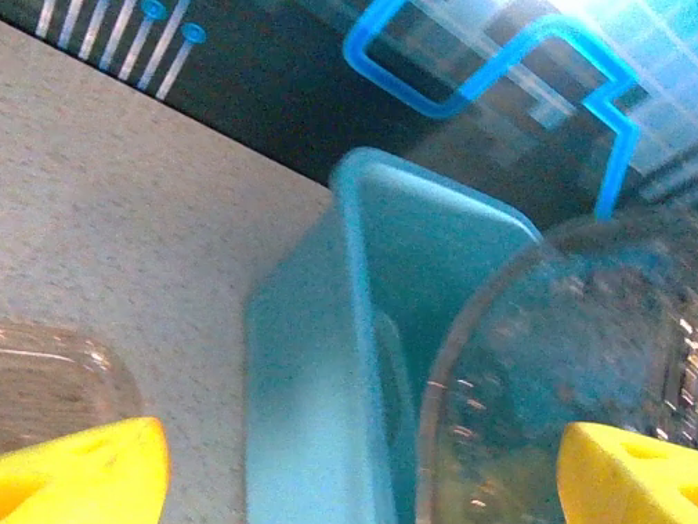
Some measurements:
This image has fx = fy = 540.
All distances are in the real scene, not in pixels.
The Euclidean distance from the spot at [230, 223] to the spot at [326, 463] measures 25.7 cm.
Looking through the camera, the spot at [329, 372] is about 33.5 cm away.
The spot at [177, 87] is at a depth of 51.3 cm.
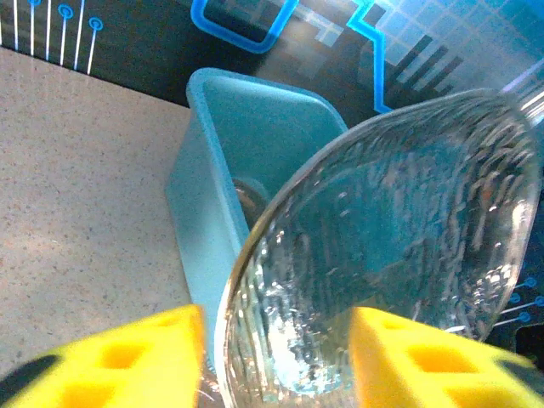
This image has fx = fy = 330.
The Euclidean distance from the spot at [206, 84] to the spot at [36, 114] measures 25.0 cm.
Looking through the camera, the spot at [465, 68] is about 59.7 cm away.
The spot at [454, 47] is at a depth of 55.8 cm.
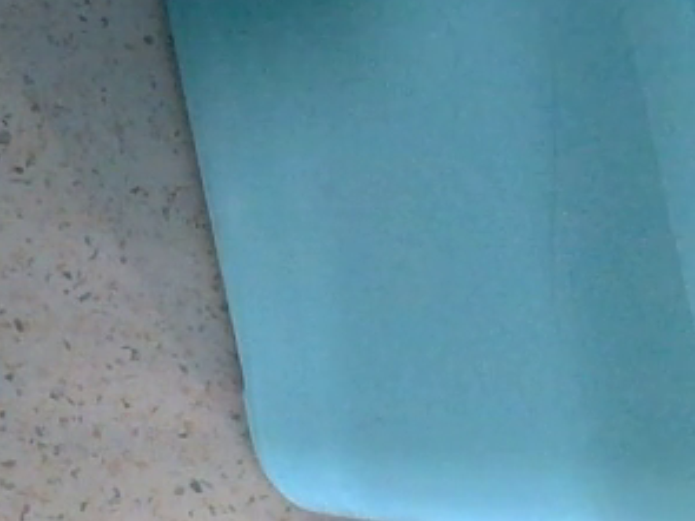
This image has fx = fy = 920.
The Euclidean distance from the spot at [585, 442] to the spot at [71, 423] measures 14.5 cm.
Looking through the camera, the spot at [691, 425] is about 16.2 cm away.
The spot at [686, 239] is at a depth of 15.0 cm.
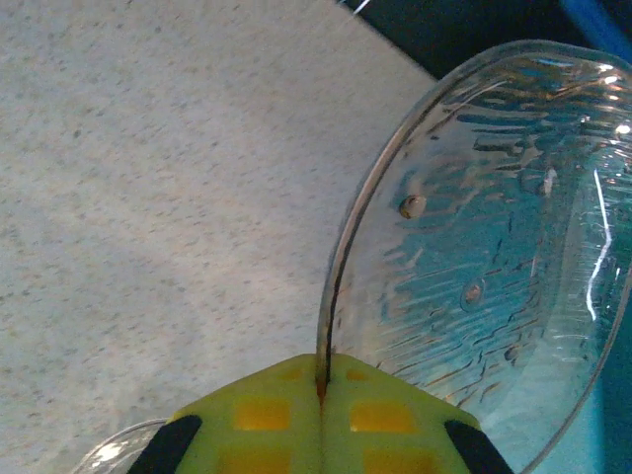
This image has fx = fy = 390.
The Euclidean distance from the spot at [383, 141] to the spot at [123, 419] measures 33.1 cm.
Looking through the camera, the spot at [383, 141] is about 40.0 cm away.
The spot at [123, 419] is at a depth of 25.7 cm.
